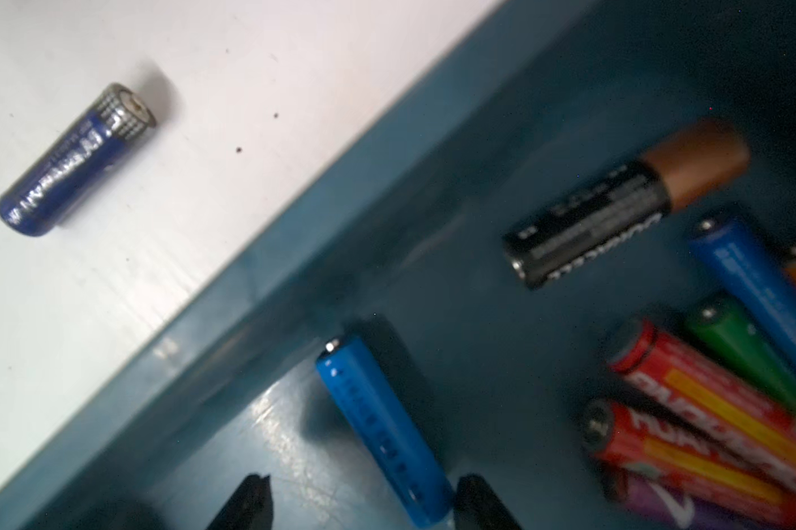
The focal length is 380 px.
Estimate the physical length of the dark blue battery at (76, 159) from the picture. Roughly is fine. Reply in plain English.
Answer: About 0.05 meters.
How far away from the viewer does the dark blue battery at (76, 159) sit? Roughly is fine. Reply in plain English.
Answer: 0.10 meters, roughly.
